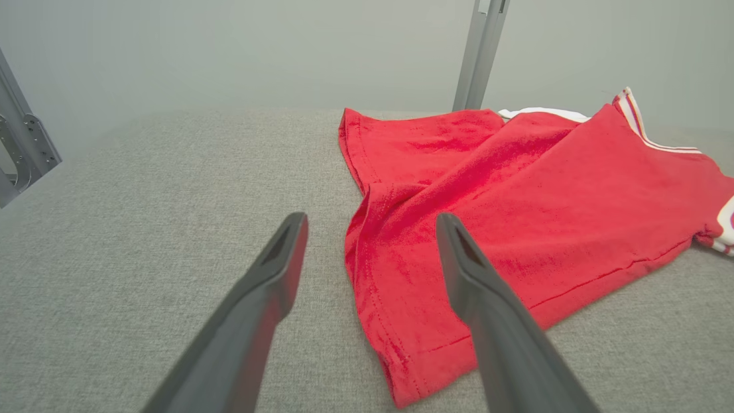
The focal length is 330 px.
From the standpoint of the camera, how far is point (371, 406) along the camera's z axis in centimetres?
15.8

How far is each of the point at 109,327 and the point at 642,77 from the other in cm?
107.8

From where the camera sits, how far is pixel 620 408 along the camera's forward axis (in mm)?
163

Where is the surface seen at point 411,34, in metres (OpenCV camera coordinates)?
(0.093, -0.359, 0.672)

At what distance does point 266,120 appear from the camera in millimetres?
402

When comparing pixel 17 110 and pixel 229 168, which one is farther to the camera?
pixel 17 110

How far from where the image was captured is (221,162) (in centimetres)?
30.9

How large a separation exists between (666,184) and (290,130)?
0.392m

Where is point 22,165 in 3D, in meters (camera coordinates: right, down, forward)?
(-0.821, -0.098, 0.716)

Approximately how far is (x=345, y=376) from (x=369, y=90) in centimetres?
66.7

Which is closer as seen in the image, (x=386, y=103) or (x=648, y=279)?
(x=648, y=279)

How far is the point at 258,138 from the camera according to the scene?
35.4 centimetres

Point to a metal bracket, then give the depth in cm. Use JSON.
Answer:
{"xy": [0, 127], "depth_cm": 66.1}

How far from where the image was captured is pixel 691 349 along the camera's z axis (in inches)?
7.32

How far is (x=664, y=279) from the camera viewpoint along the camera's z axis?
0.222m

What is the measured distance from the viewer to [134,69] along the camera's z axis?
65.9cm

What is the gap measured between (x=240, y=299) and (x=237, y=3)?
2.332 feet

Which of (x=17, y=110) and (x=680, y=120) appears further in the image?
(x=680, y=120)
